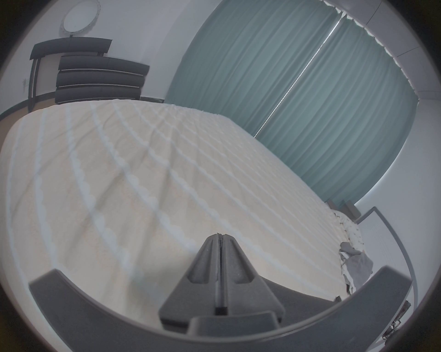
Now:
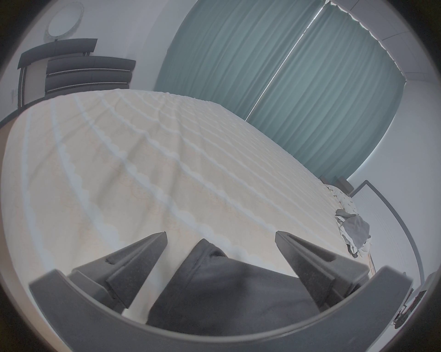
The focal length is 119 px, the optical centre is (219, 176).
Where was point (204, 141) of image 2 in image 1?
[198, 173]
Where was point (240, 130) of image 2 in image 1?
[246, 151]
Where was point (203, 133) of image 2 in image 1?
[200, 161]
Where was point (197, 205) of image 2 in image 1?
[171, 274]
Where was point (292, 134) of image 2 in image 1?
[301, 154]
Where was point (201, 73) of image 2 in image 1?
[213, 84]
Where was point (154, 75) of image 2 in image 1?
[168, 81]
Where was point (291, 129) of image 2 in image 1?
[301, 149]
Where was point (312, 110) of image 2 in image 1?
[324, 130]
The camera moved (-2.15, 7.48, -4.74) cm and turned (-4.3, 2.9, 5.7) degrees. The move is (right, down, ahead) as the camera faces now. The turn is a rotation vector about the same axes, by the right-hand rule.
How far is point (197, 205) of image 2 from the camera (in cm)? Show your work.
Match in image 1: (171, 274)
Lens distortion: too large to triangulate
Depth ≈ 16.7 cm
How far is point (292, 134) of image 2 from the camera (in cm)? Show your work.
Match in image 1: (301, 154)
Lens distortion: too large to triangulate
Depth ≈ 130.5 cm
